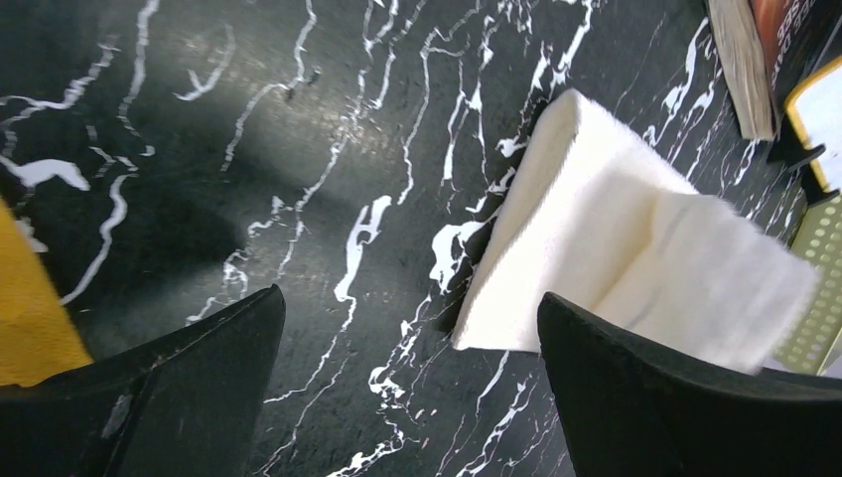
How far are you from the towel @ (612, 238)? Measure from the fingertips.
~0.173 metres.
